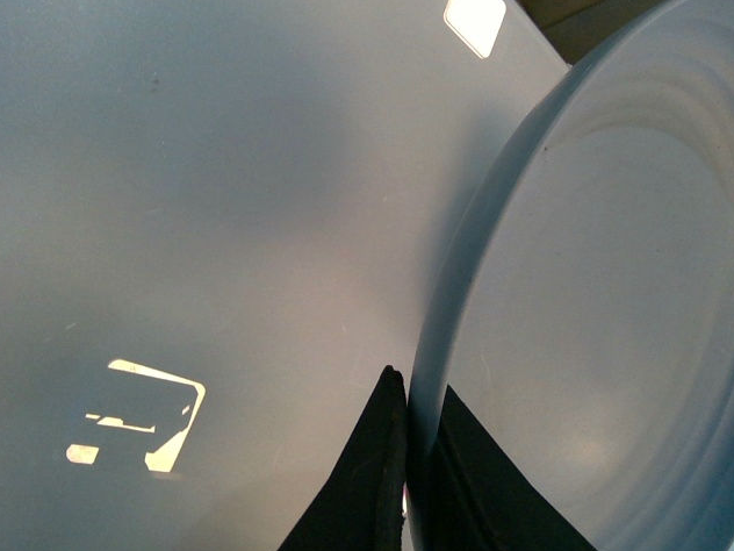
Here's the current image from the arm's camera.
The range from the camera to the spot at (x=162, y=143) is 33.6cm.
Seen from the camera, the spot at (x=326, y=387) lies at a depth of 41.6cm.
The spot at (x=415, y=22) lies at roughly 46.8cm from the camera.
From where the picture was taken, the spot at (x=101, y=219) is about 31.5cm away.
